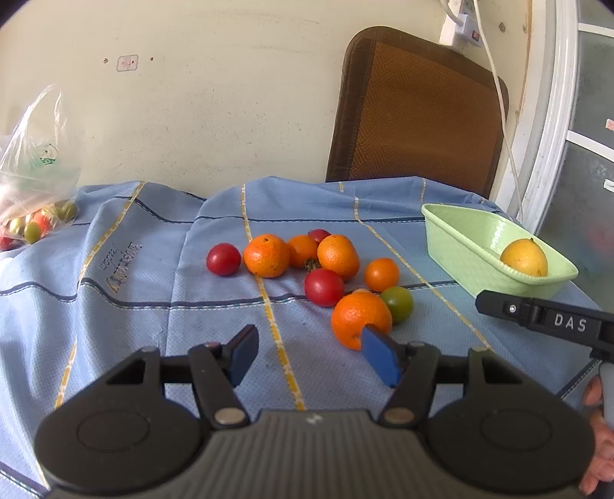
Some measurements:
Seen from the camera, which is farther off, the spot at [211, 85] or the spot at [522, 380]?
The spot at [211, 85] is farther.
For this image, determine the depth of the spot at [373, 102]. Measure in cm. A rough figure will do.
About 37 cm from the camera.
Answer this for the image: the spot at [432, 256] closer to the camera than the spot at [249, 114]?
yes
Check: the spot at [453, 210] nearer than 60 cm to camera?
yes
Q: distance between the spot at [249, 114] and the spot at [373, 102], in cm? A rough figure will do.
roughly 18 cm
Tell me how far into the scene the spot at [538, 179] sits, measured from the camera. Measure in cm. A rough figure will do.
44 cm.
I need the actual distance from the spot at [432, 256] to the spot at [522, 380], not the on-screen one. Measure in cm. A rough figure will do.
Just about 26 cm.
